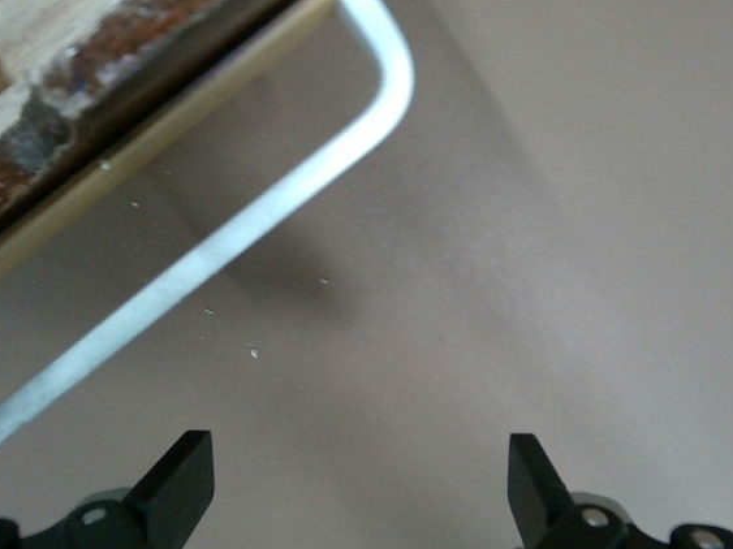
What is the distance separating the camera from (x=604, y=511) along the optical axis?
10.4cm

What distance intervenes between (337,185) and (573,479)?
0.773ft

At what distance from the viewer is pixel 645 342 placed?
0.304m

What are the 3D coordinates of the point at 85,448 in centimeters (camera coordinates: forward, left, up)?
(27.4, 14.9, -9.2)

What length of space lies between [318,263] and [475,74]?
13.0cm

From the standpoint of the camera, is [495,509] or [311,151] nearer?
[311,151]

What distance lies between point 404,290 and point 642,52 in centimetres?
18.8

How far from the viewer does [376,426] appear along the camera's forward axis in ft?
0.957

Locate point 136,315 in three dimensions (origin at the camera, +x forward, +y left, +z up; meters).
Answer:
(0.121, 0.054, -0.010)

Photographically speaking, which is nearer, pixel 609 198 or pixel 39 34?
pixel 39 34

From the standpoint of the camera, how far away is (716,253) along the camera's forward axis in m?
0.299

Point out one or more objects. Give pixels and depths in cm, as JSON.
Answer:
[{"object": "handle", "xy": [229, 237], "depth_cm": 12.1}]

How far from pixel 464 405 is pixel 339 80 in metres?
0.194

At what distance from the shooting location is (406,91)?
0.120 m

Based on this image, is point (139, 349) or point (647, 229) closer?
point (139, 349)

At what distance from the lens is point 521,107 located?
0.883 ft

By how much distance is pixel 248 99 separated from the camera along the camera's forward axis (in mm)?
252

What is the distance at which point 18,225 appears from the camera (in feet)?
0.359
